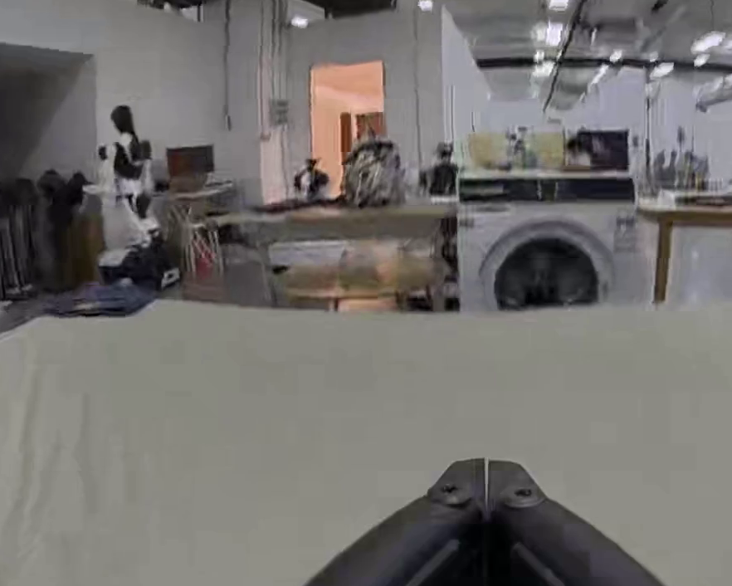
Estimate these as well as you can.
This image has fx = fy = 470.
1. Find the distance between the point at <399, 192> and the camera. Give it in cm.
Roughly 178.7 cm.
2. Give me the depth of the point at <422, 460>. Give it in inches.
Roughly 21.3 in.
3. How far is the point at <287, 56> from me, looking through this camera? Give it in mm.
Approximately 6602 mm.
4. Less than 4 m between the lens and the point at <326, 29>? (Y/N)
N.
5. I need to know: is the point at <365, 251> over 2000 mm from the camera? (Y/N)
Y.
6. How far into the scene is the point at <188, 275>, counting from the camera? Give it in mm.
That's 4538 mm.
